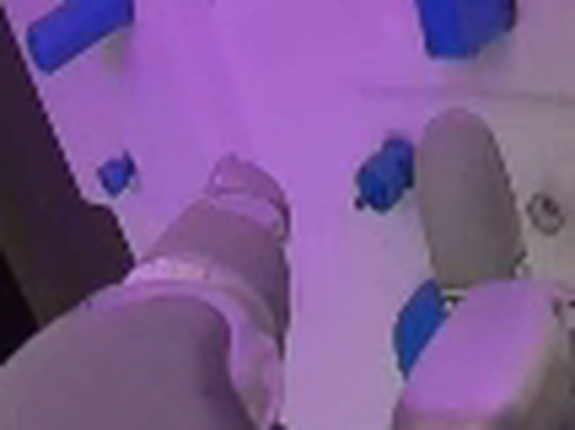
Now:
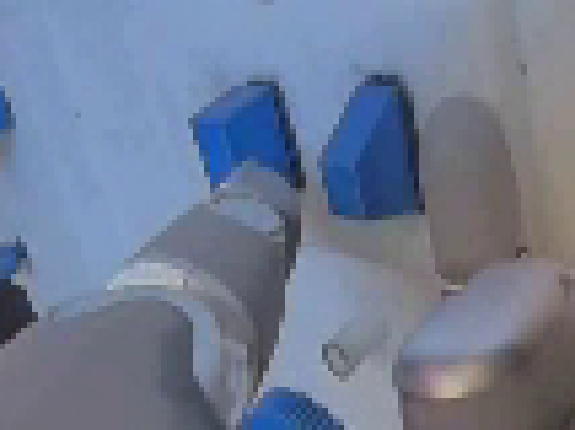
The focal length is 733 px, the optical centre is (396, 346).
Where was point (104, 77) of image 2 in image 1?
out of view
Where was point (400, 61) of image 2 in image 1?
out of view
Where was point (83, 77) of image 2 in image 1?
out of view
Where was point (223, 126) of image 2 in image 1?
out of view
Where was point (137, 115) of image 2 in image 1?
out of view
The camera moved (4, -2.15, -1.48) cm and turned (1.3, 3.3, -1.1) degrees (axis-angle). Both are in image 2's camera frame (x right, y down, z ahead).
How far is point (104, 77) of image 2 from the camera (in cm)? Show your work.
Same point in image 1: out of view, so can't triangulate
Depth by eye: about 21.8 cm
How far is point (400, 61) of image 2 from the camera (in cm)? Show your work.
Same point in image 1: out of view, so can't triangulate
Depth by eye: about 13.7 cm
